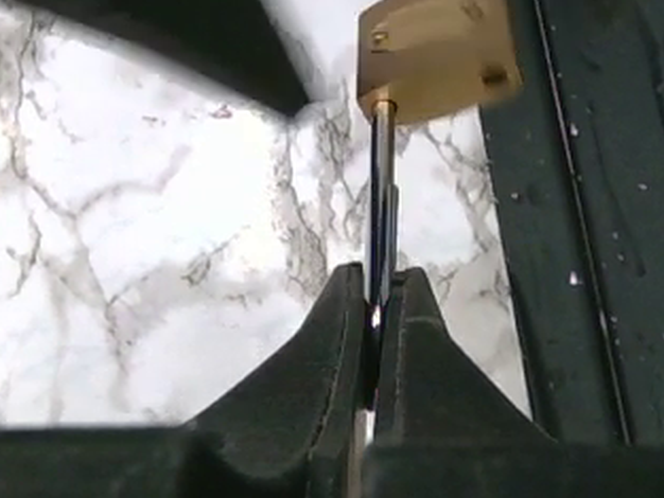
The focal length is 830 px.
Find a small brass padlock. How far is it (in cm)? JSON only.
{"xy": [435, 43], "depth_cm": 15.0}
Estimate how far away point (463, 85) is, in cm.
14.8
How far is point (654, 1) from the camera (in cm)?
36.9
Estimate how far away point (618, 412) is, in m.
0.320
